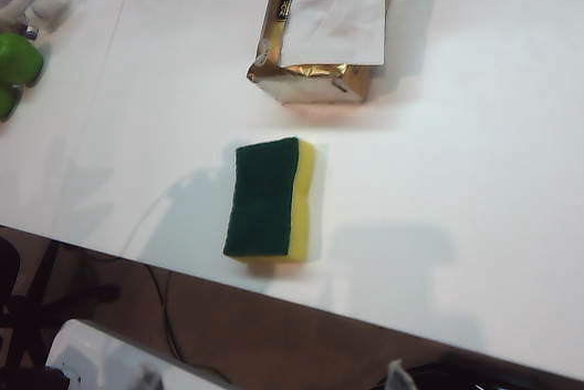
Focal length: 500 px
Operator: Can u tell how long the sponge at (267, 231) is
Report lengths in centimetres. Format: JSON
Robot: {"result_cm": 10.4}
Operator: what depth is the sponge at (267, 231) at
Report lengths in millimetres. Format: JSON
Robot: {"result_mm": 416}
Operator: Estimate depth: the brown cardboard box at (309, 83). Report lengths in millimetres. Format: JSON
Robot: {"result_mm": 419}
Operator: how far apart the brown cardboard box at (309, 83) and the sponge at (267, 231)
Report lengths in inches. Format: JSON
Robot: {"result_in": 5.0}
